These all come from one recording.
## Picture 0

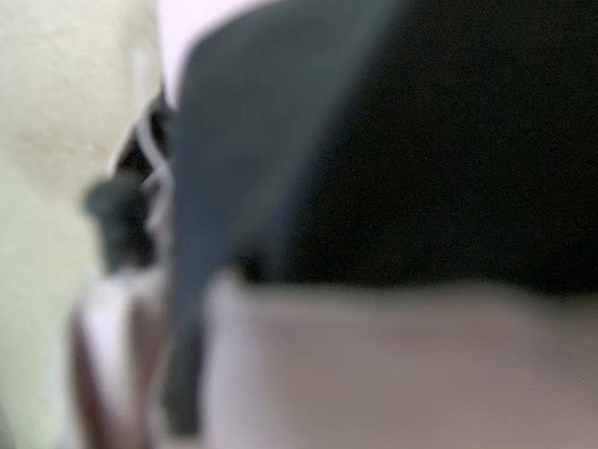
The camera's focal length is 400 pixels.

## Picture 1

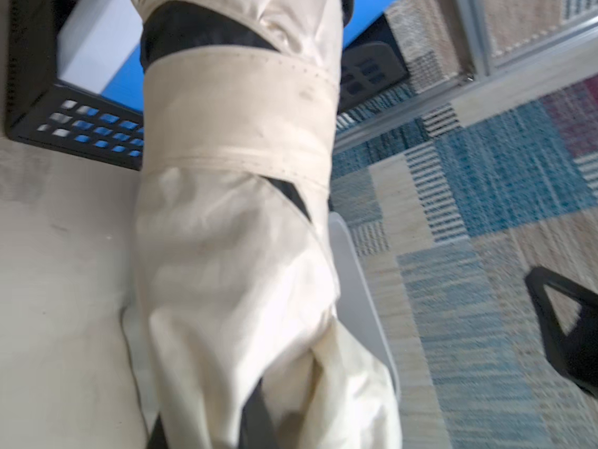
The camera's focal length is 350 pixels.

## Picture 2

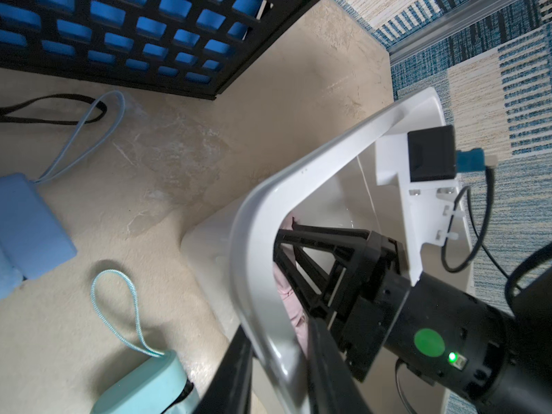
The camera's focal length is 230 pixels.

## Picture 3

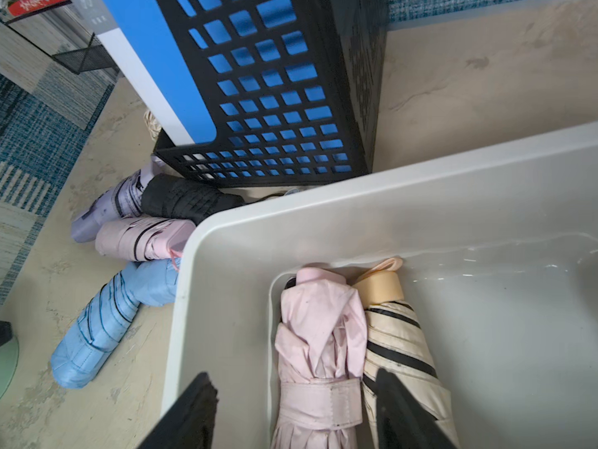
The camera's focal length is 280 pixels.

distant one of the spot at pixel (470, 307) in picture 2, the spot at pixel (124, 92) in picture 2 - The spot at pixel (124, 92) in picture 2
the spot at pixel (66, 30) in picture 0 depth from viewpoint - 81 mm
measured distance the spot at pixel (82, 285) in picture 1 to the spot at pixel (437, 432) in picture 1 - 746 mm
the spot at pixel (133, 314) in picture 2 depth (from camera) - 176 mm
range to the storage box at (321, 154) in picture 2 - 112 mm
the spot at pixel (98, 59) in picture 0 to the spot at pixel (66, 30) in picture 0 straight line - 8 mm
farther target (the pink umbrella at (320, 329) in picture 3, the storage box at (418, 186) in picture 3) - The pink umbrella
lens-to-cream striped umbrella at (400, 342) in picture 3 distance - 211 mm
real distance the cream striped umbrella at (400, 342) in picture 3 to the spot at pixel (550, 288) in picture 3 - 134 mm
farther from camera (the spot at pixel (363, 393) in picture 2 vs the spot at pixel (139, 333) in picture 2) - The spot at pixel (363, 393) in picture 2
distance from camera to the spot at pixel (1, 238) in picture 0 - 104 mm
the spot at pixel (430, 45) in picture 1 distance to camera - 732 mm
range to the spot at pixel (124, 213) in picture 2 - 177 mm
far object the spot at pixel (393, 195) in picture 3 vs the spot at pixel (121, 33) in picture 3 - The spot at pixel (121, 33) in picture 3
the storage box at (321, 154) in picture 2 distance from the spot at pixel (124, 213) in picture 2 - 153 mm
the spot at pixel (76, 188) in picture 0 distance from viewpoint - 95 mm
